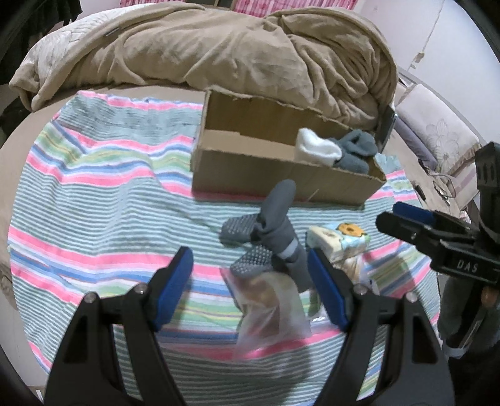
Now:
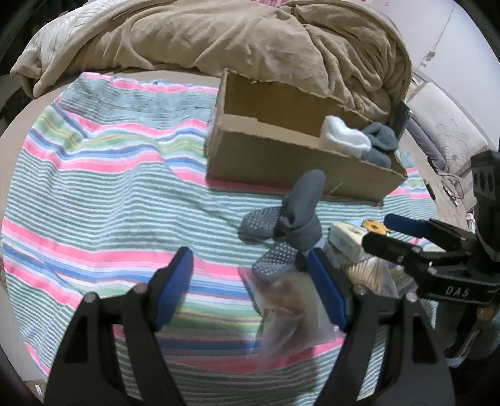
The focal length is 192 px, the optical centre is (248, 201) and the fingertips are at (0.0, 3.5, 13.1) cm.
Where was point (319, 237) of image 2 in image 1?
[291, 240]
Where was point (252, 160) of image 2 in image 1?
[229, 173]
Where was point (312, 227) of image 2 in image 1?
[283, 231]
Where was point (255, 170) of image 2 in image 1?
[235, 182]
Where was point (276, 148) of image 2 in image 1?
[250, 162]
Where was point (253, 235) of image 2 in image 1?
[232, 239]
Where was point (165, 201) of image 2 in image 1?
[156, 211]
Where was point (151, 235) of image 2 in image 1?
[144, 240]
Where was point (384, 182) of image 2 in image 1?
[362, 187]
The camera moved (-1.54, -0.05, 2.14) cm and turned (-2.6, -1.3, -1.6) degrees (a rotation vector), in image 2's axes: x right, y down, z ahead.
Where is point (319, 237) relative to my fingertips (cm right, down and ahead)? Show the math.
In image 1: (291, 240)
Lens distortion: too large to triangulate
Depth by eye: about 14.2 cm
Right of the camera: about 5.6 cm
Down from the camera: about 2.8 cm
From the fingertips = (right, down, depth) - fingertips = (5.6, 2.8, 14.2) - (0.0, 3.5, 13.1) = (5.6, -0.7, 1.1) cm
Between the fingers? no
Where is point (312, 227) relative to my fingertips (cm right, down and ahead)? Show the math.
In image 1: (283, 231)
Lens distortion: too large to triangulate
Depth by eye: about 13.8 cm
Right of the camera: about 4.8 cm
Down from the camera: about 1.9 cm
From the fingertips = (right, down, depth) - fingertips = (4.8, 1.9, 13.8) - (0.0, 3.5, 13.1) = (4.8, -1.6, 0.7) cm
Between the fingers? maybe
